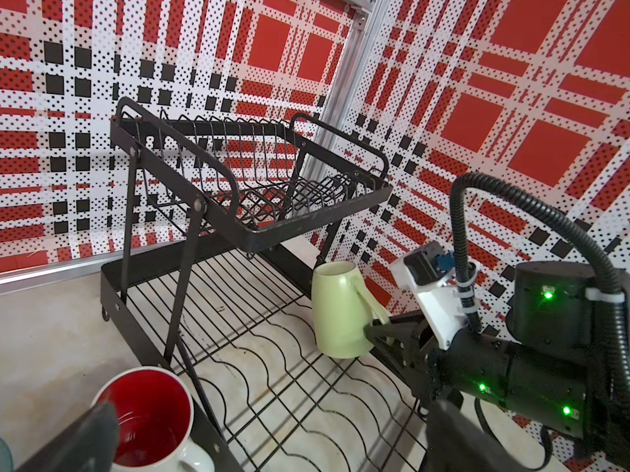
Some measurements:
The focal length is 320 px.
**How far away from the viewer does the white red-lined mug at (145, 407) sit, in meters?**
It's roughly 0.318 m from the lens.

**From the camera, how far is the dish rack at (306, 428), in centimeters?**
38.4 cm.

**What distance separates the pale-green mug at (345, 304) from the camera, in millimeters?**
415 mm.

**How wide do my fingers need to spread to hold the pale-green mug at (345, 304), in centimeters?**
Maybe 8.9 cm.

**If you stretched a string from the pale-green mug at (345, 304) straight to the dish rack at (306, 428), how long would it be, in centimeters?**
Somewhere around 14.7 cm.

